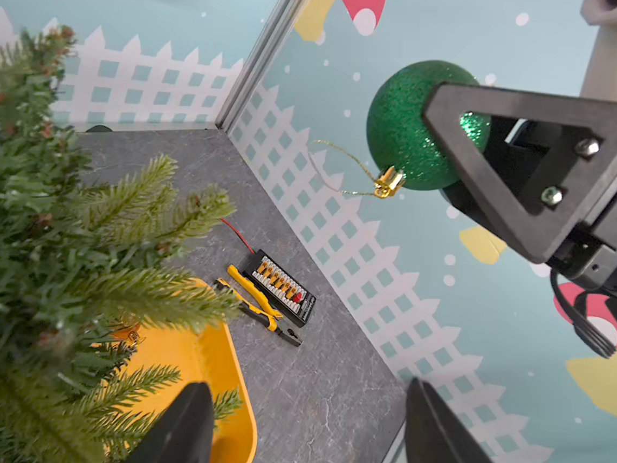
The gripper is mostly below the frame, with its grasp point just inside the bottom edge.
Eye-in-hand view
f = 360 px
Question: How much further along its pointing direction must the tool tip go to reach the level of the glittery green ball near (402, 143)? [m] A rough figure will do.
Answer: 0.10 m

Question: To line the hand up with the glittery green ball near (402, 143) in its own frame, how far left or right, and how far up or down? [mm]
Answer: right: 45 mm, up: 49 mm

